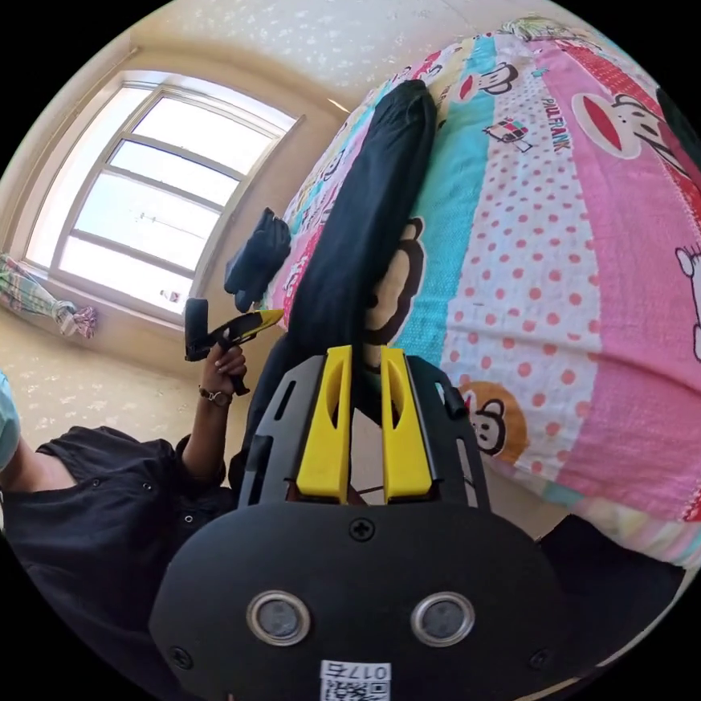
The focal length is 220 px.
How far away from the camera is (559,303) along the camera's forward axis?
0.092 meters

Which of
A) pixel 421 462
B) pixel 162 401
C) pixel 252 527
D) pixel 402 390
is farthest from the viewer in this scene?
pixel 162 401

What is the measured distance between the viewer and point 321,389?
0.091 metres

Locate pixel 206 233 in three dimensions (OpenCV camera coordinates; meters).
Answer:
(-0.969, -0.784, 1.224)

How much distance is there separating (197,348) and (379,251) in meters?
0.324

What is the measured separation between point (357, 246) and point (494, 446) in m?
0.238

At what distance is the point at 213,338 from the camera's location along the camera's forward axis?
1.101 feet

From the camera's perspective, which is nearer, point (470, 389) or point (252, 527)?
point (252, 527)

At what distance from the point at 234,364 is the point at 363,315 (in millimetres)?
237

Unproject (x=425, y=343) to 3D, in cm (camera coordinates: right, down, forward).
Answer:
(5.9, -0.6, 17.0)

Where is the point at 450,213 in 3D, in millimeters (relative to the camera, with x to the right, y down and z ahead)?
(98, -138, 189)

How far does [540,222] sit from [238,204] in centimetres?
152.0

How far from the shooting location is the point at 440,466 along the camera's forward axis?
0.200 ft

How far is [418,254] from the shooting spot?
20.3 cm

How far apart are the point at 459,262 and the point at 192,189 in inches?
69.50

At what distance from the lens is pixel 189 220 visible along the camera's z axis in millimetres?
1128

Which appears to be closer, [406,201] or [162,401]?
[406,201]

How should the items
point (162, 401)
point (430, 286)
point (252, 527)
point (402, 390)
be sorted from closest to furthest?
point (252, 527), point (402, 390), point (430, 286), point (162, 401)

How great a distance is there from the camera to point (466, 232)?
0.167 m

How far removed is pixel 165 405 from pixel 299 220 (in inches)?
41.45

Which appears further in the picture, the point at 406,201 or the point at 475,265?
the point at 406,201

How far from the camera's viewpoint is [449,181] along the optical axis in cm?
20.1

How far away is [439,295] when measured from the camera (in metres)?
0.170
